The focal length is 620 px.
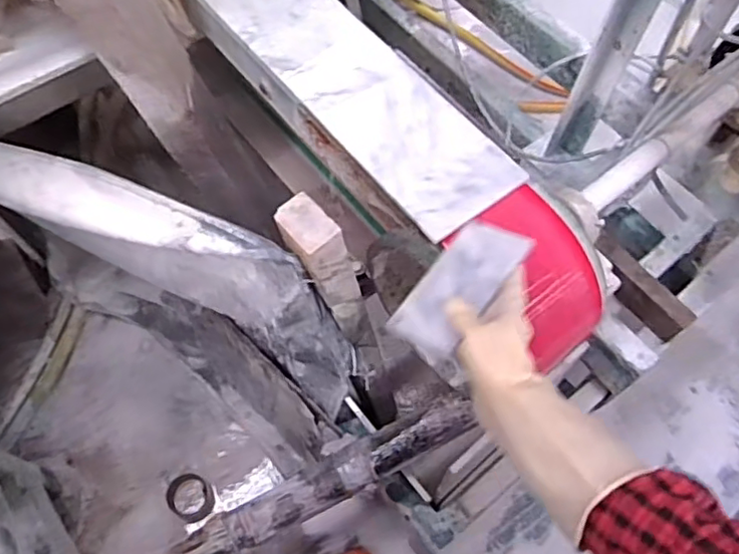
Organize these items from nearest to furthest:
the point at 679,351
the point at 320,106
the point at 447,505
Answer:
the point at 320,106 → the point at 447,505 → the point at 679,351

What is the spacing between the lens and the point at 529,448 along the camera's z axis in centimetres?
46.3

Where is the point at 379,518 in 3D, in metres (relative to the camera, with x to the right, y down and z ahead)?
(0.020, 0.477, 1.240)

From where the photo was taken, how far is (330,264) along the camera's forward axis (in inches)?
29.58

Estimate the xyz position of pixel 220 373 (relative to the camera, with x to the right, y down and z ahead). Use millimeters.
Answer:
(-321, 208, 1355)

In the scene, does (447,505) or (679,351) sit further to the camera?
(679,351)

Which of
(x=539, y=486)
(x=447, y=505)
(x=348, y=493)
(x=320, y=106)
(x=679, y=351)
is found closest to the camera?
(x=539, y=486)

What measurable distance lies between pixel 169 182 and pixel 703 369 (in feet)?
4.257

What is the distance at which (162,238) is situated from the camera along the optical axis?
0.827 m

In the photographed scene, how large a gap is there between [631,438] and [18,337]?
1.473m

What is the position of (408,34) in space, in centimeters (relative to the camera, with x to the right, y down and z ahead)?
(10.1, -62.6, 158.9)

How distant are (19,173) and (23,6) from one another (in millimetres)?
253

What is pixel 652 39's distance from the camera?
3.525 feet

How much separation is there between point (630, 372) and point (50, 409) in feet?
3.702

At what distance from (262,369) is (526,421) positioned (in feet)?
2.678

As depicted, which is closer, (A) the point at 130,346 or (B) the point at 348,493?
(B) the point at 348,493

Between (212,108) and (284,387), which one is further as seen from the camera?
(284,387)

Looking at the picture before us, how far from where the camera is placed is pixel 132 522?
1.252 metres

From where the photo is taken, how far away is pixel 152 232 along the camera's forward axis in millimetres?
827

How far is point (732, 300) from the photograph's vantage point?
1462 millimetres

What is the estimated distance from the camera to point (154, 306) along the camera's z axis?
1.393m

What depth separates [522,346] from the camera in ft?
1.674

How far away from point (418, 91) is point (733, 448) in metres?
1.083
